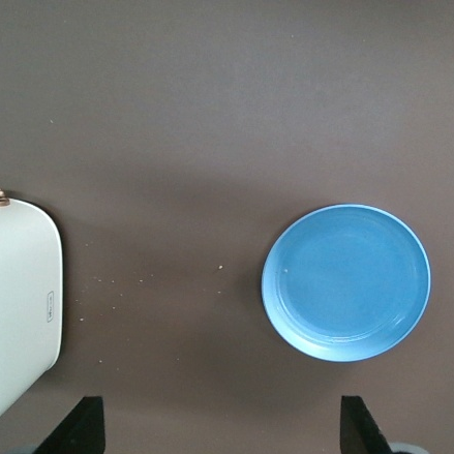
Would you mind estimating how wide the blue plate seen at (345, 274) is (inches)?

Close to 7.7 inches.

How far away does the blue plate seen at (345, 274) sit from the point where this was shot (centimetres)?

Somewhere near 49.0 centimetres.

